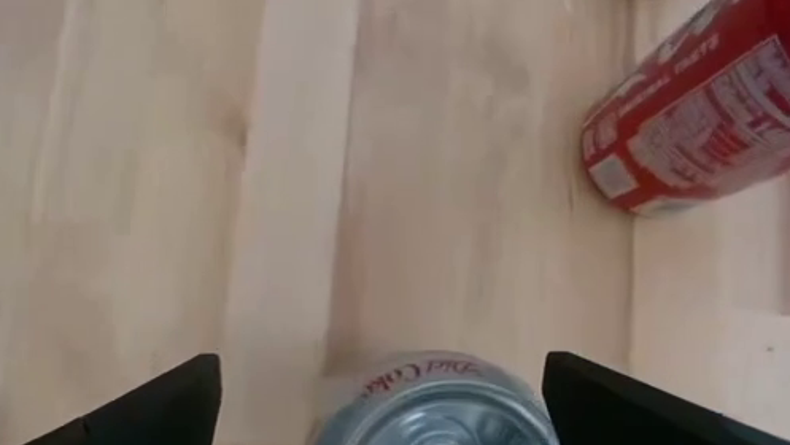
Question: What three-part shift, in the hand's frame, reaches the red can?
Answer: Head 11.3 centimetres right, 5.0 centimetres up and 7.5 centimetres forward.

